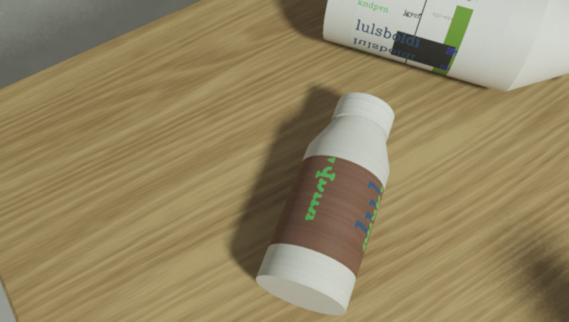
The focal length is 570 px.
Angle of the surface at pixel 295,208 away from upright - 47 deg
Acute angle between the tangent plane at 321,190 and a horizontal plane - 17 deg
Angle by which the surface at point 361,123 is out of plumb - 68 deg
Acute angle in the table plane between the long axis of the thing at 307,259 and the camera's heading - 19 deg
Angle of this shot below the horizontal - 63 deg
